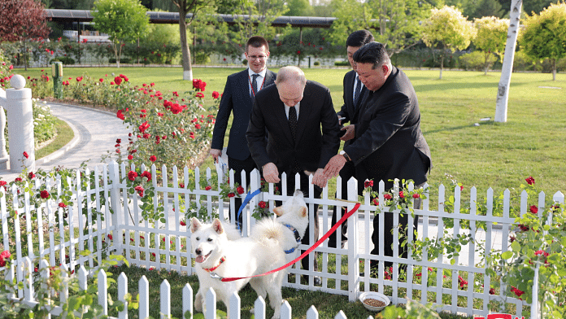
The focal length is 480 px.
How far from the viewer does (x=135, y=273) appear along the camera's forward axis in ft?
14.8

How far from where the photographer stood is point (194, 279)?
4371 millimetres

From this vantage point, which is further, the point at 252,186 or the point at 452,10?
the point at 452,10

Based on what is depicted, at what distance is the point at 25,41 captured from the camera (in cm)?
3216

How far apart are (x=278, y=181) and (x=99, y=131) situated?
8.87 meters

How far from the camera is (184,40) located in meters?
24.1

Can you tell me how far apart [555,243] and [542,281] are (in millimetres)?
452

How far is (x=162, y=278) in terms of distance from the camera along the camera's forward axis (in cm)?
441

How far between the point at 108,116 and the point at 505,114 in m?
11.0

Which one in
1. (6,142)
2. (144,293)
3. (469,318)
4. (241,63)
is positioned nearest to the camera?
(144,293)

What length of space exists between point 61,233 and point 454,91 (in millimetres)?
18930

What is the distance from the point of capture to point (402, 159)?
4.00 metres

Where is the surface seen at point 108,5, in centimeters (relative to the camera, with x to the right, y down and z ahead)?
(-1232, -1089, 3412)

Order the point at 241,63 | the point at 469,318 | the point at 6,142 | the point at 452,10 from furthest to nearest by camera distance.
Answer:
the point at 241,63 > the point at 452,10 > the point at 6,142 > the point at 469,318

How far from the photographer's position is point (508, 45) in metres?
12.1

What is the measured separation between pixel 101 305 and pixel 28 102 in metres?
6.83

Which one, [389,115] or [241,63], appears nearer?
[389,115]

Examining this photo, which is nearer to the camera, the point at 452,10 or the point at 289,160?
the point at 289,160

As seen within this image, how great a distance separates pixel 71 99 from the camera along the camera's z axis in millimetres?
16859

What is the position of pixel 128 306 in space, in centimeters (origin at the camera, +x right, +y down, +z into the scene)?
(-73, 70, 229)

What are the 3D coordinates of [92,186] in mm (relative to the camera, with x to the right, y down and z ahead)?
(-1773, 253, 4492)

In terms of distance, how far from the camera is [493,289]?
3697 millimetres

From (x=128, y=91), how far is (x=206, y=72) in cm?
1993
